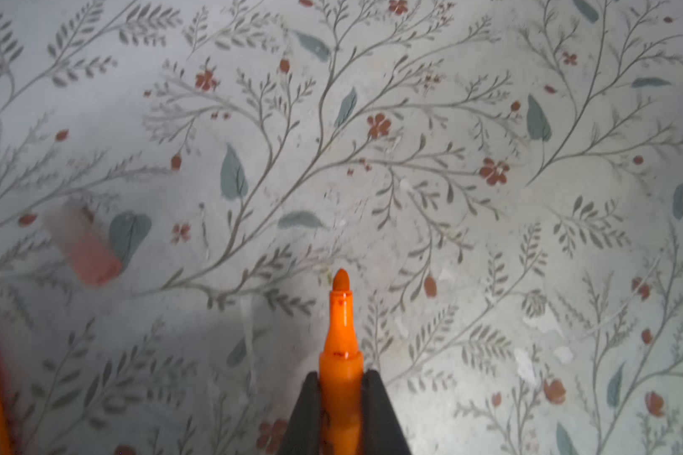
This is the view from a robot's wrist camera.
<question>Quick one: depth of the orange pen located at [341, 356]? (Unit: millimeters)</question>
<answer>The depth is 90mm.</answer>
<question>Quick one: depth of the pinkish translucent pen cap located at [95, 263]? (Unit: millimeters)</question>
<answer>The depth is 135mm.</answer>
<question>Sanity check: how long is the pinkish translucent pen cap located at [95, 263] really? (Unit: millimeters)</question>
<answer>It measures roughly 46mm.</answer>
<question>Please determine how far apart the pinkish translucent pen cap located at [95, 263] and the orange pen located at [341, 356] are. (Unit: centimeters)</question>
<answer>12.8cm or so.</answer>
